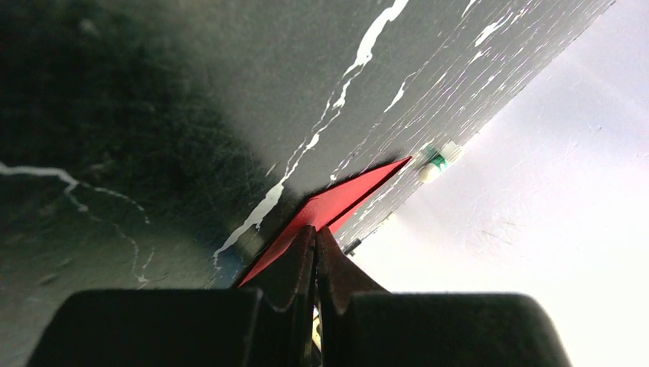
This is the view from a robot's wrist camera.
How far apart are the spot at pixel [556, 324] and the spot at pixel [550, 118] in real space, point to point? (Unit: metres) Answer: approx 0.460 m
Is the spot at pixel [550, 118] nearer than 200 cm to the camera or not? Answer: yes
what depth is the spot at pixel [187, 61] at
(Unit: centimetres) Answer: I'd estimate 3.4 cm.
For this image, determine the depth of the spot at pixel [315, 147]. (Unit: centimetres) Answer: Approximately 7.5 cm.
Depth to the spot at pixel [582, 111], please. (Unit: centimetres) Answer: Approximately 63.2 cm.
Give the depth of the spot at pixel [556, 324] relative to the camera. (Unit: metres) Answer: 0.737 m from the camera.
